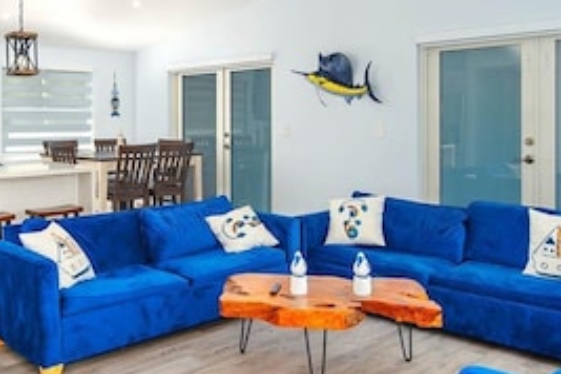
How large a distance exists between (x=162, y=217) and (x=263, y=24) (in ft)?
11.2

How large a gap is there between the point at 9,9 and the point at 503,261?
5126mm

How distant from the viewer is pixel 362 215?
16.0ft

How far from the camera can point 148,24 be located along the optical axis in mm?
7369

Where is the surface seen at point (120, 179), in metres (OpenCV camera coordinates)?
(-1.57, -0.08, 5.99)

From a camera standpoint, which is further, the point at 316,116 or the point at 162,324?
the point at 316,116

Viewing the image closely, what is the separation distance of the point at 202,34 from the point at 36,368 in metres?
5.22

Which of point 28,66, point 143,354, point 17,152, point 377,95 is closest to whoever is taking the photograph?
point 143,354

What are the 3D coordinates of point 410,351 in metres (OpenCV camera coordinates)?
(0.70, 0.91, 3.81)

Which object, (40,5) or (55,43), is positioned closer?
(40,5)

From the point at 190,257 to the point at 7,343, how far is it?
1282 millimetres

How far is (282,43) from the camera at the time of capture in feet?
22.3

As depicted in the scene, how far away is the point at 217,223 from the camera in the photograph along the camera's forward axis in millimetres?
4530

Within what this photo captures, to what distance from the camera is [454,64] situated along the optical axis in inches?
226

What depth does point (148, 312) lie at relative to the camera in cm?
368

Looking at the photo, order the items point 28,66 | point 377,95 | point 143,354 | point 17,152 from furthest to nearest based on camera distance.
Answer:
point 17,152
point 377,95
point 28,66
point 143,354

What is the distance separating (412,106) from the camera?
582 centimetres

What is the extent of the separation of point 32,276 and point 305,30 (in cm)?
425

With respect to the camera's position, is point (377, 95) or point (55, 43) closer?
point (377, 95)

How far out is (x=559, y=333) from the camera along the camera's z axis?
12.4ft

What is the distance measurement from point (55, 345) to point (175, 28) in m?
5.36

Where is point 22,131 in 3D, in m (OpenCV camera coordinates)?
(-3.28, -0.70, 7.57)

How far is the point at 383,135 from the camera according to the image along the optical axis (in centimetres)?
604
